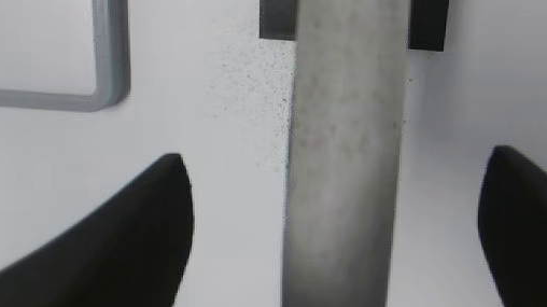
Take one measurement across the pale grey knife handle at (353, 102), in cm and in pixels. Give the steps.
Actual size ~ 2.0 cm
Edges: (293, 98), (403, 106)
Size in pixels = sqrt((403 - 293)**2 + (106 - 98)**2) = 110 px
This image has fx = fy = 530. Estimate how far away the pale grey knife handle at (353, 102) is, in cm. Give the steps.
Depth = focal length * actual size / size in pixels = 530 * 2.0 / 110 = 9.6 cm
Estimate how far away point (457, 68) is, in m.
0.230
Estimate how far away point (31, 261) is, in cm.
7.8
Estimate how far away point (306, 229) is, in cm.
9.3
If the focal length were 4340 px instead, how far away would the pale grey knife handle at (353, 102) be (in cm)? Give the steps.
Depth = focal length * actual size / size in pixels = 4340 * 2.0 / 110 = 78.9 cm
